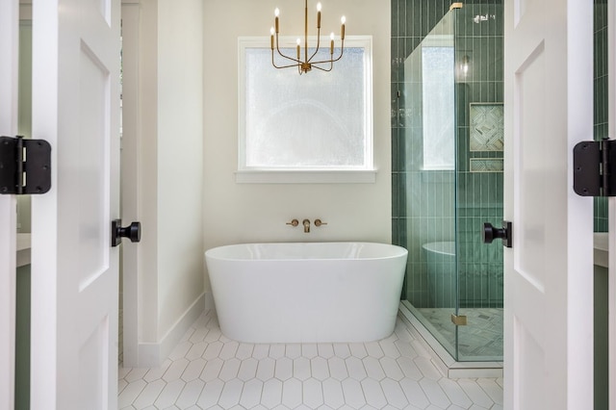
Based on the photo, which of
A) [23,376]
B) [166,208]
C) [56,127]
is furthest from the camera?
[166,208]

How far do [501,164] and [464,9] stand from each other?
0.93 metres

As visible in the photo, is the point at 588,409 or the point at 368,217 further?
the point at 368,217

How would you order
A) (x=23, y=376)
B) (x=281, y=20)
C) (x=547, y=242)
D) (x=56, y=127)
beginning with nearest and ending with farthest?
(x=56, y=127)
(x=547, y=242)
(x=23, y=376)
(x=281, y=20)

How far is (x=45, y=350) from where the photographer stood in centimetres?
59

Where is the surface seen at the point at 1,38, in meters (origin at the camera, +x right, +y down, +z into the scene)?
(-0.50, -0.27, 0.55)

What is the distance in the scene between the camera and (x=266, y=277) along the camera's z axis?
7.18 feet

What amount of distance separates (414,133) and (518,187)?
6.13ft

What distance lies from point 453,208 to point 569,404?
1547 mm

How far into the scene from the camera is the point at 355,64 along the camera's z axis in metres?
3.01

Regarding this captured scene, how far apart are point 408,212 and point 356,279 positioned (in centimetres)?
88

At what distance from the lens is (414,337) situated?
2.34m

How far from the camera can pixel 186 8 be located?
245cm

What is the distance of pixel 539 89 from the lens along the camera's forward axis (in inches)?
30.2

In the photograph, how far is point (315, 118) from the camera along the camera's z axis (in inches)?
119

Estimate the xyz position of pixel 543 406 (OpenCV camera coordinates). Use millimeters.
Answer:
(507, 434, 732)

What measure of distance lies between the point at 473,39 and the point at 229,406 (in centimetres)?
237

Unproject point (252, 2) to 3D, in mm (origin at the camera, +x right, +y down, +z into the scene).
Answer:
(-473, -1733, 2908)

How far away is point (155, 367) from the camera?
195 centimetres

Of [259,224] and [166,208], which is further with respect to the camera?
[259,224]

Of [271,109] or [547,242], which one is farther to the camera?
[271,109]

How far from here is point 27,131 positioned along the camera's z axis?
5.12ft

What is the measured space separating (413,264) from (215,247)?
162 centimetres
